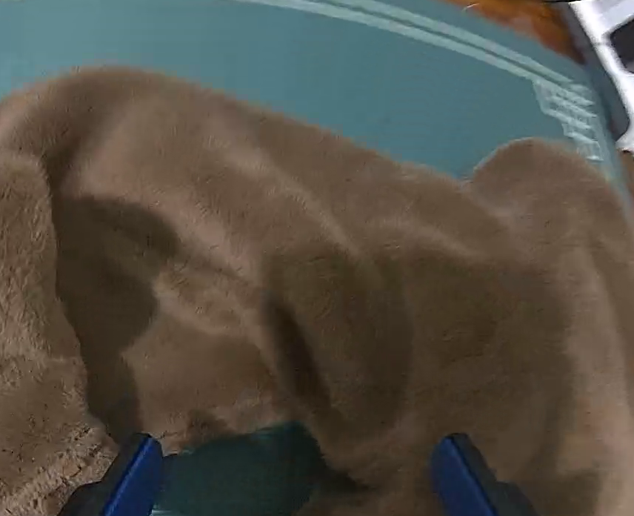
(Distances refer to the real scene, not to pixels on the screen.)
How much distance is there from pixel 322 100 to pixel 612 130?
0.969 feet

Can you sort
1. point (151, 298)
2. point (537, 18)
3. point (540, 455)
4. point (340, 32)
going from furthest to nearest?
point (537, 18) > point (340, 32) > point (151, 298) > point (540, 455)

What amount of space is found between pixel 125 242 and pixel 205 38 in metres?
0.114

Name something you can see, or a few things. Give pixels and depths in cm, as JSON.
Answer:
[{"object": "brown fleece garment", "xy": [234, 261], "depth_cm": 14.6}, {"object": "teal mat", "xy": [234, 31], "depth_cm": 20.5}]

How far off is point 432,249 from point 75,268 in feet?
0.397

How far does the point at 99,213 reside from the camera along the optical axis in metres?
0.143

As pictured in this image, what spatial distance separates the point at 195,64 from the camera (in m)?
0.192

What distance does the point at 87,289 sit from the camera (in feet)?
0.461

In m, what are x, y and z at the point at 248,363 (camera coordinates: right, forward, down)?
(-0.024, 0.153, 0.036)

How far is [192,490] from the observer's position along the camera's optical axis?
0.490 ft

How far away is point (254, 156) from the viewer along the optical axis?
15.7cm

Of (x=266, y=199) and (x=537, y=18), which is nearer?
(x=266, y=199)

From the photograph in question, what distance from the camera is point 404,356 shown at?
0.469 ft

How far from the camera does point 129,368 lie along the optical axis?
5.54 inches

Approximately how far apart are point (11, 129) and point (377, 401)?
0.507 feet

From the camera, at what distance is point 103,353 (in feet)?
0.451

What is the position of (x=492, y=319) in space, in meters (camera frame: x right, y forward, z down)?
(0.058, 0.142, 0.019)

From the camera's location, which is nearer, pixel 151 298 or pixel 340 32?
pixel 151 298
